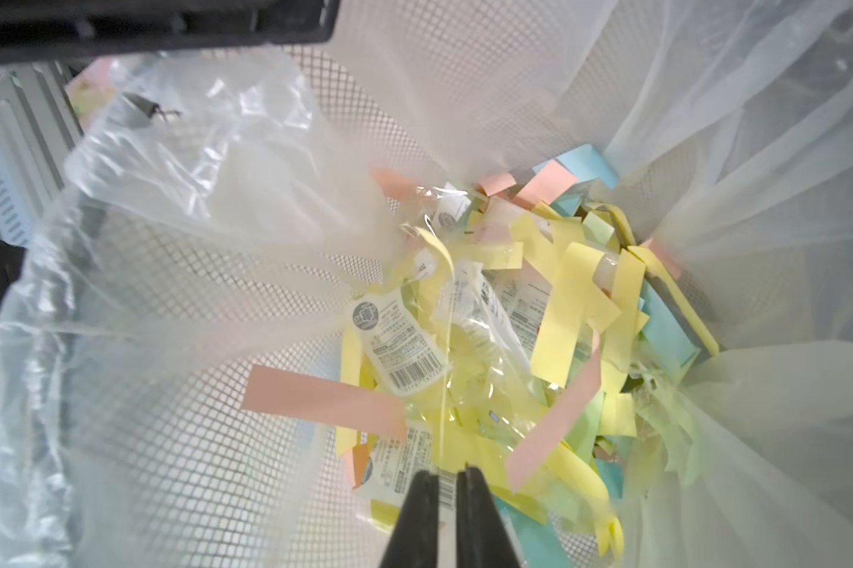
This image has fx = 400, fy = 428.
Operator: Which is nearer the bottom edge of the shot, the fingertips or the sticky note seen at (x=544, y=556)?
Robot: The sticky note seen at (x=544, y=556).
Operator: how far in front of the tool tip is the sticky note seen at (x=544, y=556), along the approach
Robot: 1.9 in.
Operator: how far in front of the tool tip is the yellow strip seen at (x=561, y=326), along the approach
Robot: 4.3 in.
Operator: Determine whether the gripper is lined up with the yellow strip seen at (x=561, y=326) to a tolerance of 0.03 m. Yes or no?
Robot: No.
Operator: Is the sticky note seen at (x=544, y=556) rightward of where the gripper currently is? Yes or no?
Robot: Yes.
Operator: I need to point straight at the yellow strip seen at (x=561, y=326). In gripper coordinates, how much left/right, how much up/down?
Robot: 2.4 in right and 1.3 in down.
